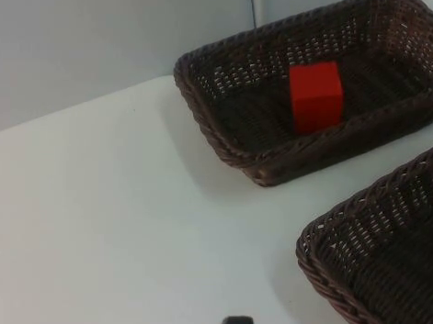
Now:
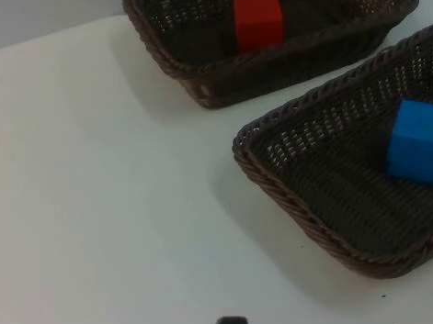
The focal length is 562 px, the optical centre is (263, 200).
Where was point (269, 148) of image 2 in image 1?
[334, 245]
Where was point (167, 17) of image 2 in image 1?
[219, 84]
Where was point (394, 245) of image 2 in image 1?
out of view
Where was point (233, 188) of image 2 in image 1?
[294, 283]
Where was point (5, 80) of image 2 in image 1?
[55, 152]
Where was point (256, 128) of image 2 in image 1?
[320, 225]
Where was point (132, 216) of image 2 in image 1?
[189, 315]
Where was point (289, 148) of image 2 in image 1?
[354, 242]
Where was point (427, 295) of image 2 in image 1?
out of view
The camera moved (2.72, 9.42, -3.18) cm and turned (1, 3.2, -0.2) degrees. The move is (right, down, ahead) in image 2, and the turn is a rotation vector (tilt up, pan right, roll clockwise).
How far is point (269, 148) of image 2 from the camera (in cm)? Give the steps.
Same point in image 1: (334, 245)
Lens distortion: small
Corrected for the turn = (334, 245) rotated by (-1, -3.2, 0.2) degrees = (302, 255)
Disparity in y = 255 − 148 = 107 px
Pixels from centre = 255 − 200 = 55 px
Depth = (focal length × move down − pixels from centre × move ahead) ÷ disparity = (562 × 9.42 − 55 × (-3.18)) ÷ 107 = (5294.04 − (-174.9)) ÷ 107 = 5468.94 ÷ 107 = 51.1 cm
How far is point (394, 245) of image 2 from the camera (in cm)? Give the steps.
Same point in image 1: out of view, so can't triangulate
Depth ≈ 46.9 cm
